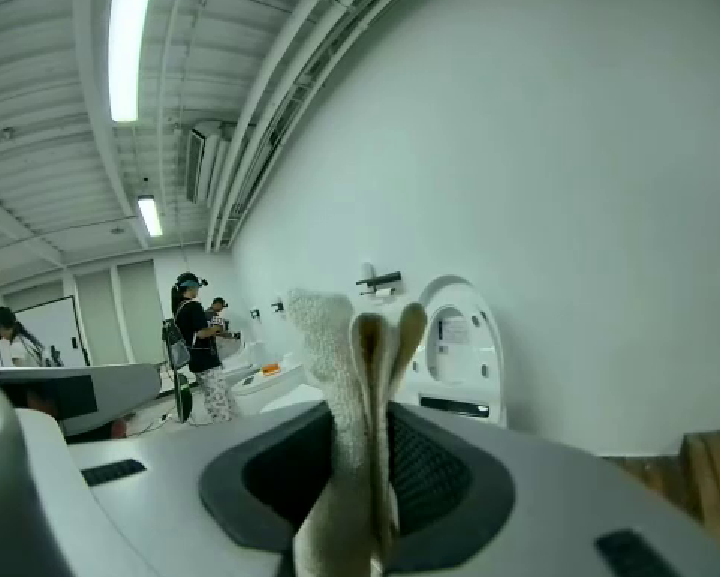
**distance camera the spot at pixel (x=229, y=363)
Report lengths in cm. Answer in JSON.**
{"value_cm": 271.9}

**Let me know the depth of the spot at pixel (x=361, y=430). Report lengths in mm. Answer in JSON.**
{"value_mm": 86}

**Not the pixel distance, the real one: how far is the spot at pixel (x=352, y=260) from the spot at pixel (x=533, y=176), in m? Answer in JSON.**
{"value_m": 1.131}

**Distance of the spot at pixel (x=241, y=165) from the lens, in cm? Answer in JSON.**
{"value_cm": 197.0}

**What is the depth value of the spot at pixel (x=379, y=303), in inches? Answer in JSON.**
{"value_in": 55.5}

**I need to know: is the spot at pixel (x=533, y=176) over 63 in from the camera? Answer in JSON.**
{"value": false}

